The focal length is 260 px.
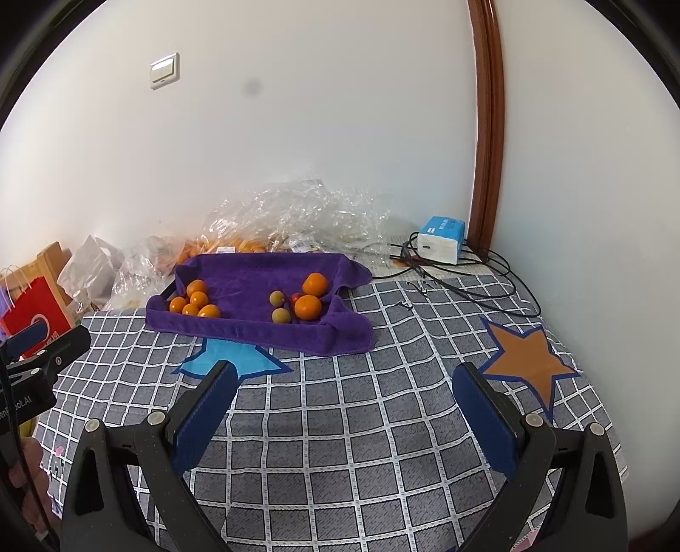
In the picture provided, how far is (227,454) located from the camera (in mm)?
210

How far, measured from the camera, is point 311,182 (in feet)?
1.92

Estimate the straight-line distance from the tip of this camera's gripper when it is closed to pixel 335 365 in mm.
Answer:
203

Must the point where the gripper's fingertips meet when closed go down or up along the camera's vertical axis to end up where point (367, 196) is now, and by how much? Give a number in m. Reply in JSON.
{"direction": "up", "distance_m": 0.229}

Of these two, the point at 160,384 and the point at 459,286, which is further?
the point at 459,286

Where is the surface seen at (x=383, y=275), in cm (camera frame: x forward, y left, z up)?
(49.7, -7.0, 2.7)

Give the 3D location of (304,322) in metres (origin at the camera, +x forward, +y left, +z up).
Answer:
(0.384, 0.061, -0.048)

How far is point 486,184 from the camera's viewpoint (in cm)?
57.9

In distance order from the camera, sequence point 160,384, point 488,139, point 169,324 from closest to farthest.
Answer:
point 160,384, point 169,324, point 488,139

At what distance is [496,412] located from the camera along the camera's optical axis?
70 millimetres

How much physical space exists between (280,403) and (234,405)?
5.6 centimetres

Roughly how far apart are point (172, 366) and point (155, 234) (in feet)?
1.64

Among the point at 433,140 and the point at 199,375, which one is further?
the point at 433,140

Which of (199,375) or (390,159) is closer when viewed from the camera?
(199,375)

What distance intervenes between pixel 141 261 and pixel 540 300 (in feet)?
2.90

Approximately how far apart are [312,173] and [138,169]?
1.650 feet

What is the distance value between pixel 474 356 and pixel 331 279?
27.3 centimetres

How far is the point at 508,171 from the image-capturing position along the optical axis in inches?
20.10

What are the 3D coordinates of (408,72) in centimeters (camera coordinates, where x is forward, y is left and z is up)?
(45.8, -14.9, 52.5)

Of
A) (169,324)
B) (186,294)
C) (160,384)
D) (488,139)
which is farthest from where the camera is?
(488,139)

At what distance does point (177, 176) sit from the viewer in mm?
534

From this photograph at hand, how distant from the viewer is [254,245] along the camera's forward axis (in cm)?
55.6

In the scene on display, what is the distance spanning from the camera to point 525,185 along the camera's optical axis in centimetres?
45.7

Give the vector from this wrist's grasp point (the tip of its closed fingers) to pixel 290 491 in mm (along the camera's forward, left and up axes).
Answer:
(55, 52, -148)

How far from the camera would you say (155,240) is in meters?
0.50

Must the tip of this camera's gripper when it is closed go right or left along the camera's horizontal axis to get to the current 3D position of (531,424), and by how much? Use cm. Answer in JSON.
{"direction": "right", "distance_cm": 5.7}

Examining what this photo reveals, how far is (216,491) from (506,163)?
80.2cm
